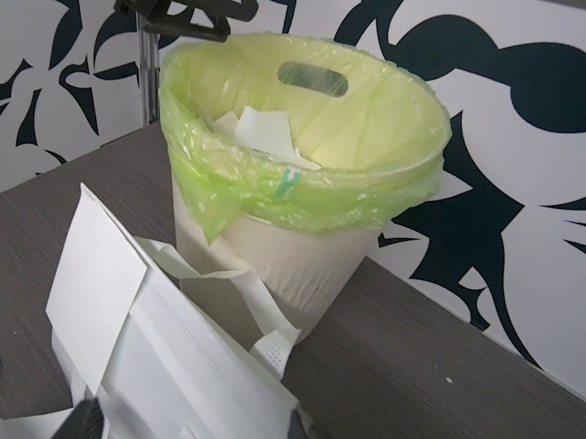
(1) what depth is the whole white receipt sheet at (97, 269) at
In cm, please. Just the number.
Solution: 22.7
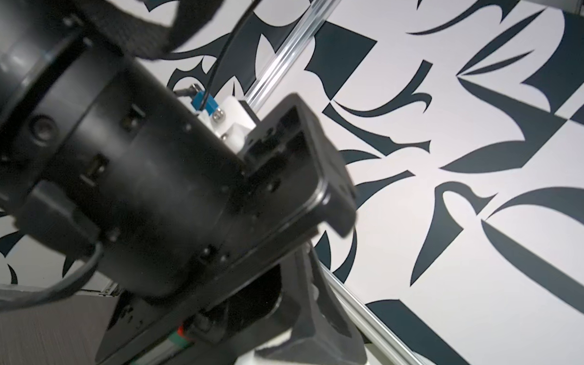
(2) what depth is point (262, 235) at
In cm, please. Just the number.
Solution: 7.6
